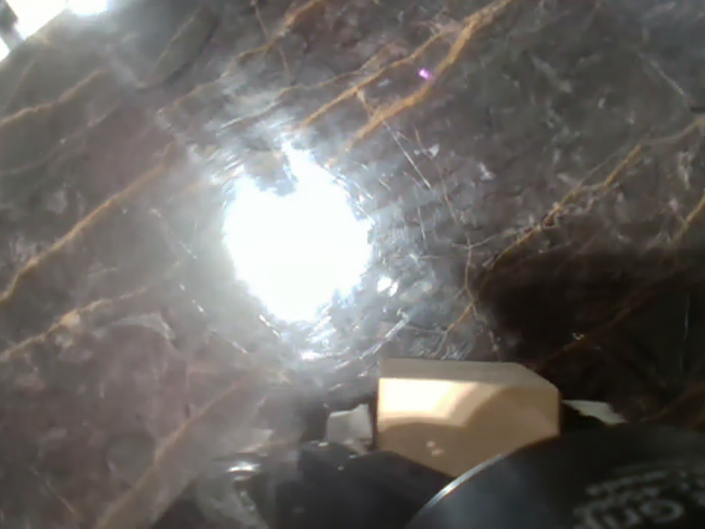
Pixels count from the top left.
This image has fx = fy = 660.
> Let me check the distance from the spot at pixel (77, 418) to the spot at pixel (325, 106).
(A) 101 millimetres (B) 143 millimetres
B
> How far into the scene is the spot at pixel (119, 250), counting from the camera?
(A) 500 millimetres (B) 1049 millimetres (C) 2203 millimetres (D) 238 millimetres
D
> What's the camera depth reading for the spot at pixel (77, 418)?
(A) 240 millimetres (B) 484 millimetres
A
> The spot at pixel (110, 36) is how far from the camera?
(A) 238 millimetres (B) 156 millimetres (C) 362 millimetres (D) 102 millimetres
A
